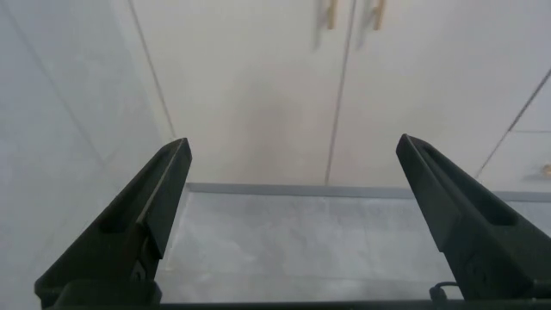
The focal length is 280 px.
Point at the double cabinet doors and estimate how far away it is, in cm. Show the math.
Location: (257, 86)
Edges: (162, 93), (530, 93)
Apparent span = 530 - 162 = 368 px
Real span ≈ 74.6 cm
Distance from the camera = focal length * real span / apparent span = 280 * 74.6 / 368 = 56.8 cm
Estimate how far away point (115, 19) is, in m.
0.49
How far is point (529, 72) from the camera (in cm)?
52.5
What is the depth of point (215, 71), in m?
0.55
